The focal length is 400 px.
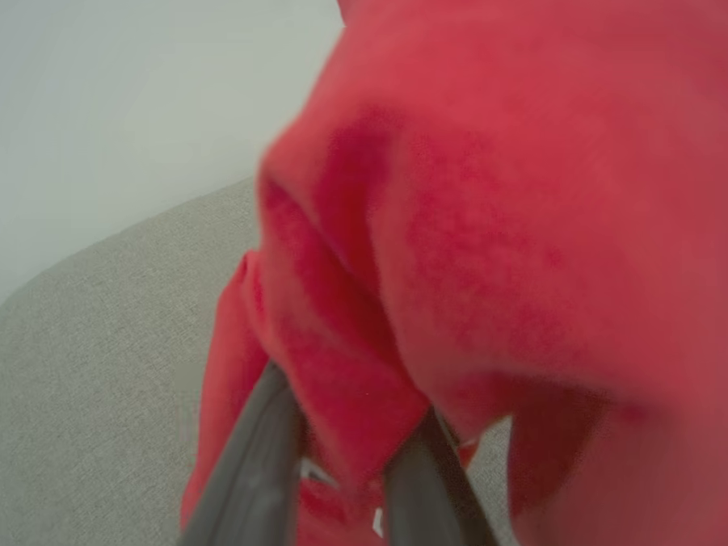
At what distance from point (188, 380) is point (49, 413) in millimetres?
78

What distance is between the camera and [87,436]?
0.621 ft

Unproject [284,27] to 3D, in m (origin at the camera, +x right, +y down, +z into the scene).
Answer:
(-0.081, -0.252, 0.413)

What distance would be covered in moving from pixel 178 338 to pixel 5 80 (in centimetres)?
27.8

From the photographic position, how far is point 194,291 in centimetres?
25.5

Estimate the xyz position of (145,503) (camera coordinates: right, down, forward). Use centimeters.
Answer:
(-9.9, 10.4, 16.7)

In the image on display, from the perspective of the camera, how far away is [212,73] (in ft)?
1.311

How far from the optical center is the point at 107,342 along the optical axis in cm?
22.8

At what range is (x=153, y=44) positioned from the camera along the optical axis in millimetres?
357

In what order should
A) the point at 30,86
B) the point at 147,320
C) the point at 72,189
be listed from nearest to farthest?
the point at 147,320 → the point at 30,86 → the point at 72,189

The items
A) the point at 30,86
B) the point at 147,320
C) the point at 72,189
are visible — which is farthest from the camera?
the point at 72,189

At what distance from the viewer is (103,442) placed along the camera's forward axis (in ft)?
0.611

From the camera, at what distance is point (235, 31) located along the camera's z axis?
1.280 feet

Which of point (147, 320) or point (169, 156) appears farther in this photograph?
point (169, 156)

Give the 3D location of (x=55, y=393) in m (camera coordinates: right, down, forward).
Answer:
(-0.173, 0.067, 0.208)

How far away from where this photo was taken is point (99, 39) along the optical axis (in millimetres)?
332

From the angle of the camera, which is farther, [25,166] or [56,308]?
[25,166]

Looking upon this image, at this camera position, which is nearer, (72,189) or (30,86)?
(30,86)

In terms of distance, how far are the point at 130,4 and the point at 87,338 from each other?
0.287 metres

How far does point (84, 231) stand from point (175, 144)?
13.3 cm

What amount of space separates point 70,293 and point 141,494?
16.3 centimetres

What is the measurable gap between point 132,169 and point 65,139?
0.204 ft

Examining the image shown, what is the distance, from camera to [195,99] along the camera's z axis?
40.3 centimetres
